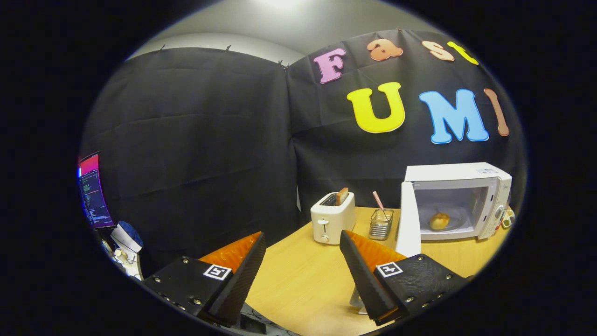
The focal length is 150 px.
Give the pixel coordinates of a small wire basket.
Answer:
(381, 224)

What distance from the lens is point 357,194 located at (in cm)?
82.1

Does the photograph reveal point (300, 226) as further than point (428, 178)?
Yes

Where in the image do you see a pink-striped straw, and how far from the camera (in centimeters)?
(377, 200), 53.7 centimeters

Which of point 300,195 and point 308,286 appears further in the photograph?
point 300,195

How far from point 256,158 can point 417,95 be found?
3.130 ft

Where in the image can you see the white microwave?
(460, 198)

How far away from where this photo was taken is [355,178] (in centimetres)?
81.8

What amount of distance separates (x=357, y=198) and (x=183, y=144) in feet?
3.146

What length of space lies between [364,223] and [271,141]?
71.6cm

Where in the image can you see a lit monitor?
(93,191)

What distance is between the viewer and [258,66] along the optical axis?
777 mm

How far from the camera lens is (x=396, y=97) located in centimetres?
57.5

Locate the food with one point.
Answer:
[439,220]

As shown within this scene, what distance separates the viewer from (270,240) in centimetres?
86.6

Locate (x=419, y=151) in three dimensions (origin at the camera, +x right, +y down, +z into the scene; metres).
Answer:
(0.563, -0.124, 0.575)

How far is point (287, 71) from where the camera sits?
3.211ft

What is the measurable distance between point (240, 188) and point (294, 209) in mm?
427

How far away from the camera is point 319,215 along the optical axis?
0.459 metres

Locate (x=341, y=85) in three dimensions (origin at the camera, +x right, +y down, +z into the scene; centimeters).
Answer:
(23.5, -62.0, 76.3)

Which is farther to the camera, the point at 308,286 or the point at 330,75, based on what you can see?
the point at 330,75

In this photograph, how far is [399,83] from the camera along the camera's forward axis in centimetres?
53.4

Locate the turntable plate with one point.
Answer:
(460,222)
